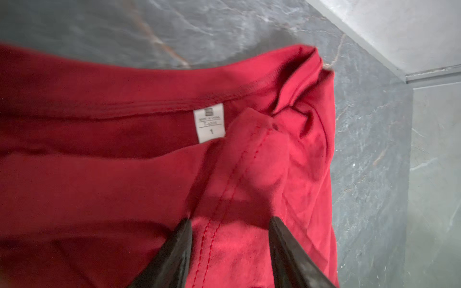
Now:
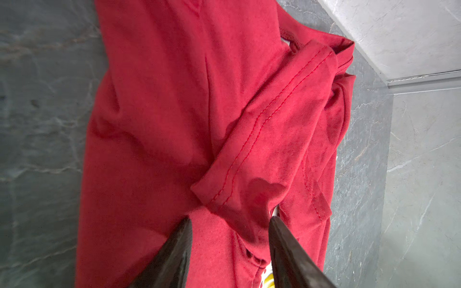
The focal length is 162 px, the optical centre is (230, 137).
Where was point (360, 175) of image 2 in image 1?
[380, 178]
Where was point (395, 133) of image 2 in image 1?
[417, 130]
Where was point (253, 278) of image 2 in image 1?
out of view
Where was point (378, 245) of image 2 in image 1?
[403, 247]
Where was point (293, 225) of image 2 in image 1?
[313, 237]
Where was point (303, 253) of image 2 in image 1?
on the gripper
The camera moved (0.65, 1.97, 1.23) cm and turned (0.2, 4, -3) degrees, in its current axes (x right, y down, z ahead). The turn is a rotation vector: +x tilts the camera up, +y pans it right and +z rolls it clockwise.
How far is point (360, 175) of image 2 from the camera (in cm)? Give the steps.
In image 1: (380, 178)
Lens distortion: small
With the camera's turn undone = (380, 178) rotated by (-0.2, -4, 3) degrees = (358, 183)
Disparity in y = 183 − 175 = 8 px, too small to triangulate
Estimated depth ≈ 30.6 cm
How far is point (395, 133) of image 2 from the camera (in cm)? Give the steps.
In image 1: (417, 130)
Lens distortion: small
With the camera's turn undone = (417, 130) rotated by (-0.2, -4, 3) degrees = (393, 140)
Disparity in y = 140 − 133 = 7 px, too small to triangulate
Estimated depth ≈ 46.6 cm
